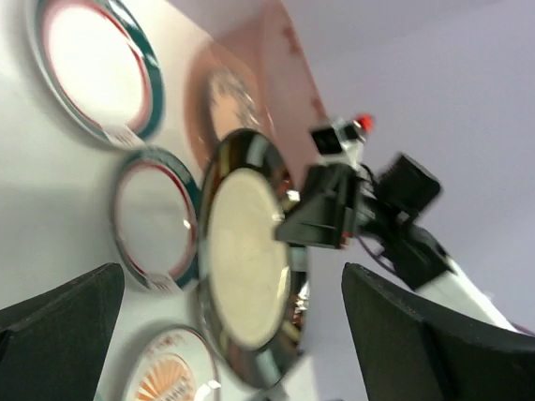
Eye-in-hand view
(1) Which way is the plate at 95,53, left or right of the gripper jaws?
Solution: My answer: left.
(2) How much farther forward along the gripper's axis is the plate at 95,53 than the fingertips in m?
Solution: 0.343 meters in the pointing direction.
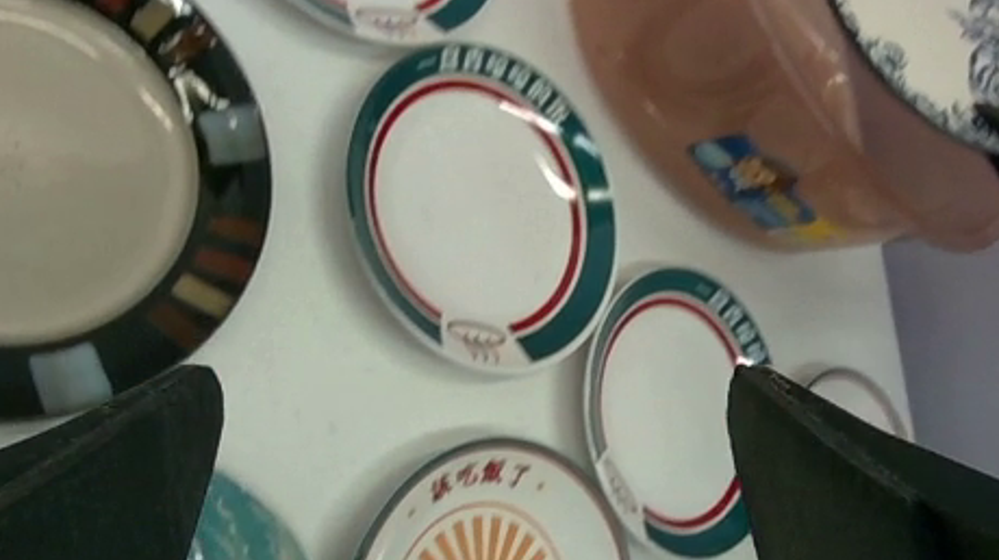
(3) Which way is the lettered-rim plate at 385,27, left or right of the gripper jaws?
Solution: My answer: left.
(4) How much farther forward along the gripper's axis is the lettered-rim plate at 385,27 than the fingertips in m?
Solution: 0.337 meters in the pointing direction.
